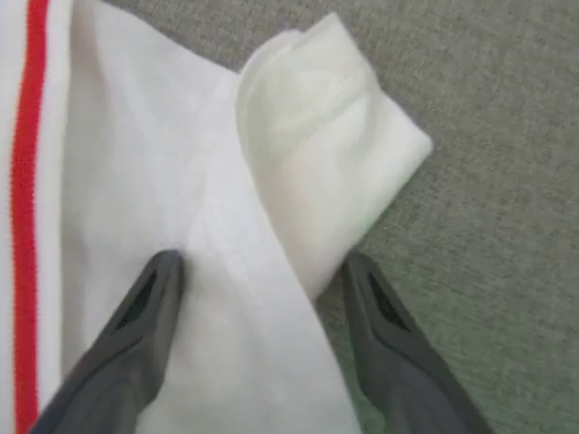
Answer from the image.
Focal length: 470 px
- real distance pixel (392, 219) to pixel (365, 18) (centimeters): 5.0
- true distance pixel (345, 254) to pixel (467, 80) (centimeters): 5.4
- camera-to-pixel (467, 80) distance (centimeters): 11.8
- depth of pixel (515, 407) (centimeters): 10.7
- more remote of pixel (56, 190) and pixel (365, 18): pixel (365, 18)
